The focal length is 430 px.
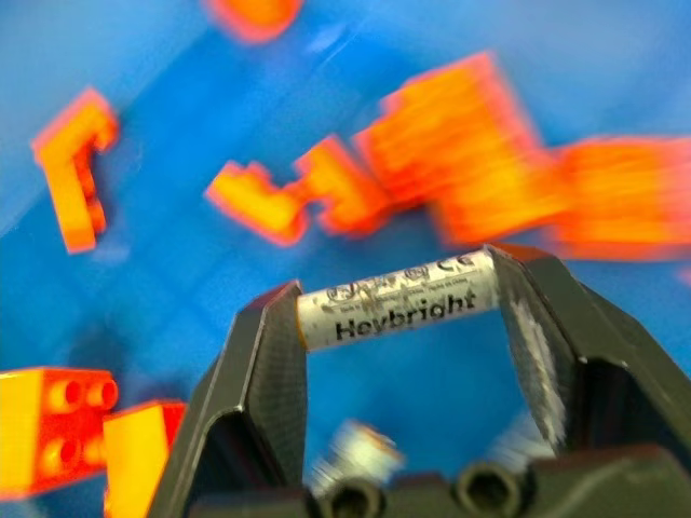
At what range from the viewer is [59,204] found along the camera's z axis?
0.18 m

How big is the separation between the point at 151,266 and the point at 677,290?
0.18 meters

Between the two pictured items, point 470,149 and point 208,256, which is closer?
point 470,149

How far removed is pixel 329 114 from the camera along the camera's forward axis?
17.6 cm

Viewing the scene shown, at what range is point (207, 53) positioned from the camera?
0.20 meters

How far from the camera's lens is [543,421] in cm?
7.3

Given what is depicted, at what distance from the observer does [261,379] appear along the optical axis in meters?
0.07

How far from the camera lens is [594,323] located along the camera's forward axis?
6.5 centimetres

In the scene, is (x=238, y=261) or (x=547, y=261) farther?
(x=238, y=261)

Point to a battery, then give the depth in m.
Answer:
(397, 299), 0.094 m

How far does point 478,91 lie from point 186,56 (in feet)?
0.46

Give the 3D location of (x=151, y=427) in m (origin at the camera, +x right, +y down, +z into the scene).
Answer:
(-0.060, 0.054, 0.135)

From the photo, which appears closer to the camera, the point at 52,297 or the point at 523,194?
the point at 523,194

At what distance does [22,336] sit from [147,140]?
3.90 inches

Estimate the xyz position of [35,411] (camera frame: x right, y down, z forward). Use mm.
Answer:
(-91, 46, 125)

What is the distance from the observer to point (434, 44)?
17.5 cm

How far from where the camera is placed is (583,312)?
0.07m

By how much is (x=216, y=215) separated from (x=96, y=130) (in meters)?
0.07
